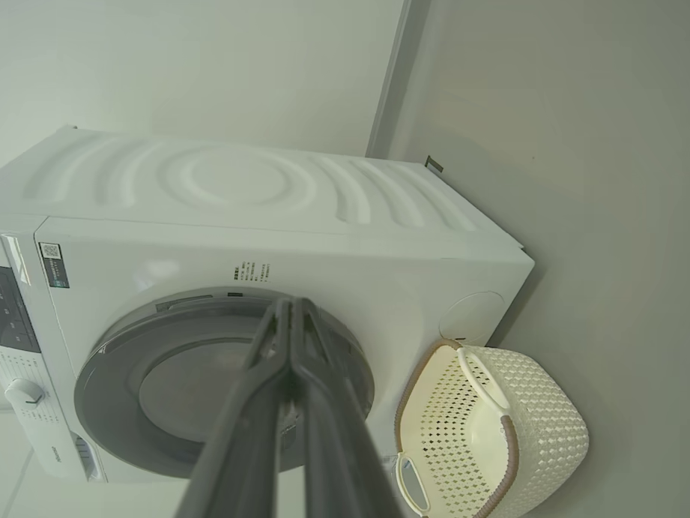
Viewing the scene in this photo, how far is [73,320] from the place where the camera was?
383 millimetres

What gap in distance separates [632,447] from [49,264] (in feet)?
2.084

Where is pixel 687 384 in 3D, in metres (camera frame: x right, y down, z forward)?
(0.318, 0.117, 0.373)

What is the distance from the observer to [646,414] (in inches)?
15.96

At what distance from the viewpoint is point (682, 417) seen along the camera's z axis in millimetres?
377

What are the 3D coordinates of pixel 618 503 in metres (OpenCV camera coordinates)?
(0.301, 0.269, 0.432)

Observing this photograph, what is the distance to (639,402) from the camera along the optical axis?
41.0 cm

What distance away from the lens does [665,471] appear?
15.32 inches

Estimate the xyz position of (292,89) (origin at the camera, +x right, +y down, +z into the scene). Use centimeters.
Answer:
(-12.4, -40.5, 87.8)

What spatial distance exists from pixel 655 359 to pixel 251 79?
33.91 inches

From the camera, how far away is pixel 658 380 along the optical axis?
1.296ft

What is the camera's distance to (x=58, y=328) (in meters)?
0.388

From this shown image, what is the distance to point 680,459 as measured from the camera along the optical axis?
14.86 inches

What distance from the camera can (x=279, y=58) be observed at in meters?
0.847
